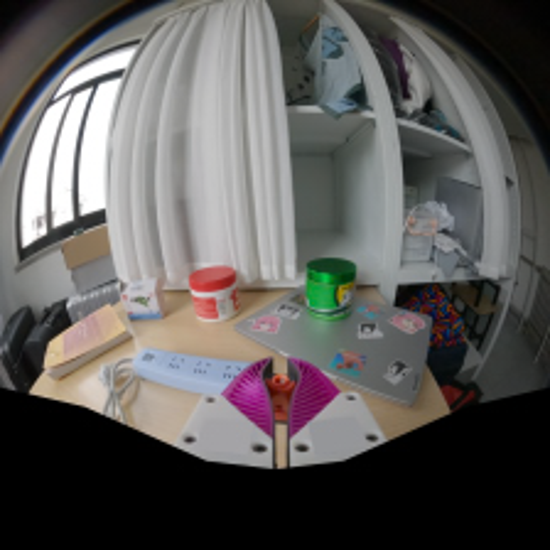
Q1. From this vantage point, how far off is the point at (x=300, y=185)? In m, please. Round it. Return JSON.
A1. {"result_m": 1.04}

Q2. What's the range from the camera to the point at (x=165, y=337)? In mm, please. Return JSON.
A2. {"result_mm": 366}

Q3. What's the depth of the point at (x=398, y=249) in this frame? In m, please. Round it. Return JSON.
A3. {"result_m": 0.47}

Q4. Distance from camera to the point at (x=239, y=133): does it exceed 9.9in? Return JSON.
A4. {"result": true}

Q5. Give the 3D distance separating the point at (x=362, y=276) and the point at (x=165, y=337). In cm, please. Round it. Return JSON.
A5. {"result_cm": 47}

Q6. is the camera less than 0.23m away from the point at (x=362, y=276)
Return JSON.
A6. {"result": false}

